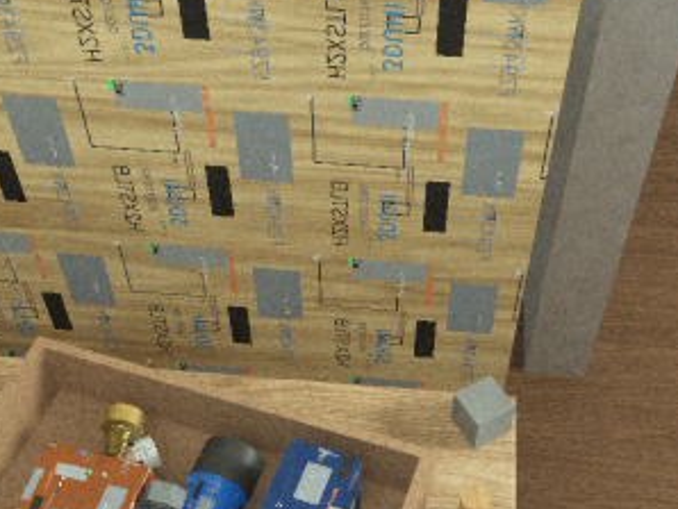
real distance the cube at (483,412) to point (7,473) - 18.1 inches
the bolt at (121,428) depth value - 37.1 inches
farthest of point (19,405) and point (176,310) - Point (176,310)
